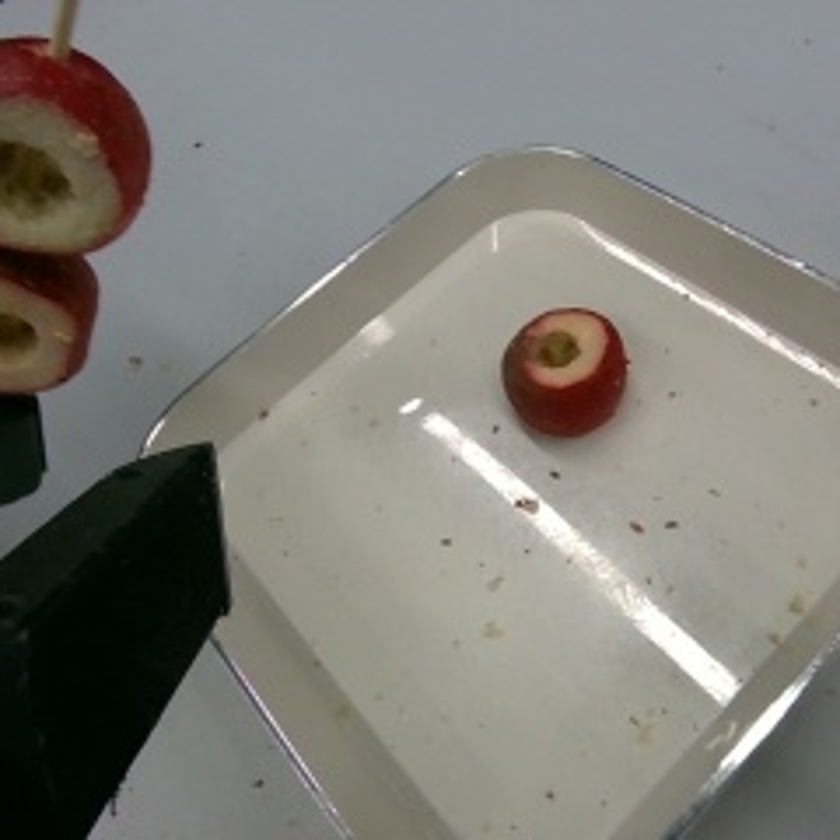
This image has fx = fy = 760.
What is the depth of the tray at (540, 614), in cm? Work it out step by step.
Real span ≈ 15.1 cm
Edge pixels: (302, 769), (744, 239)
Apparent span = √((744 - 302)² + (769 - 239)²) = 690 px
Depth = focal length · real span / apparent span = 760 · 15.1 / 690 = 16.6 cm
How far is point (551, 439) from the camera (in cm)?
18.2
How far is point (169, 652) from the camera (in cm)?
7.6
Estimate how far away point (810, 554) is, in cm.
15.5
